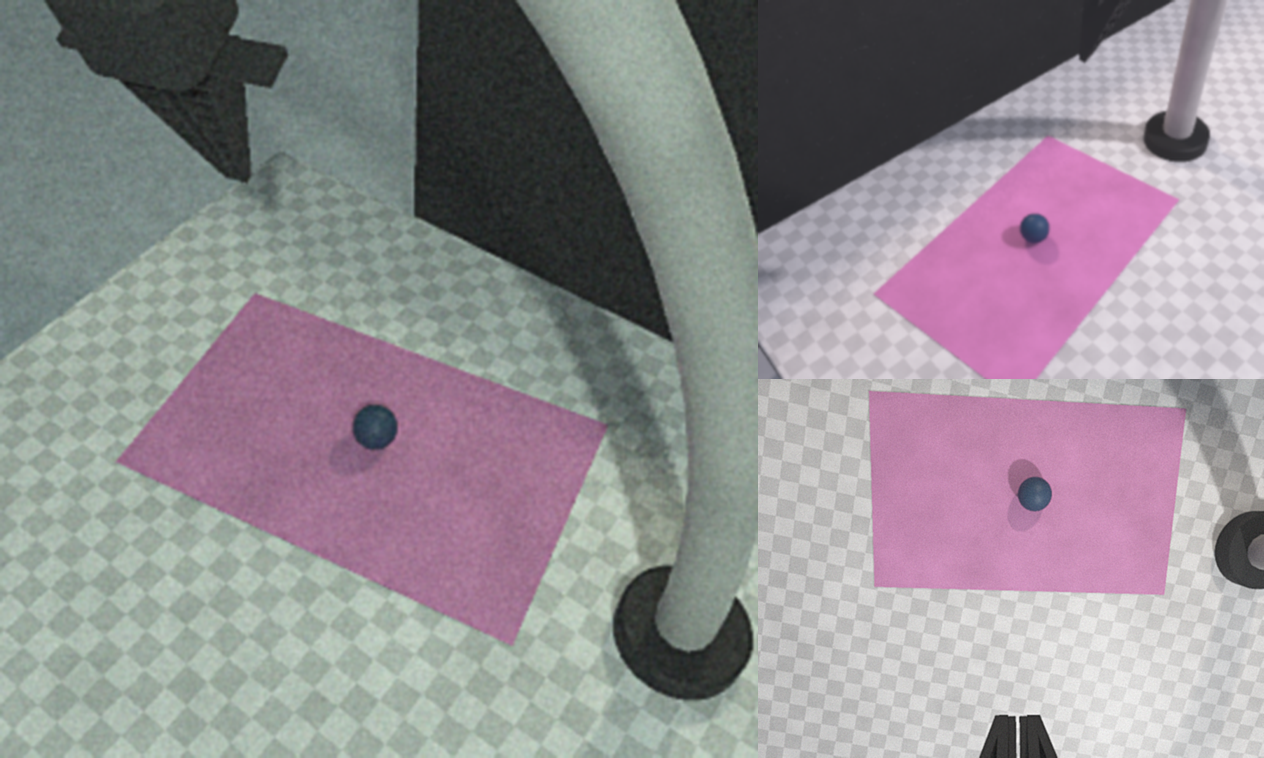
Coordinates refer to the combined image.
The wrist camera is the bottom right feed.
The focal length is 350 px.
How far laterally do the gripper fingers have to travel to be aligned with the ball?
(A) 2.1 centimetres right
(B) 2.1 centimetres left
(A) 2.1 centimetres right
How far off is the ball from whoever took this picture?
(A) 36.0 centimetres
(B) 17.6 centimetres
(A) 36.0 centimetres
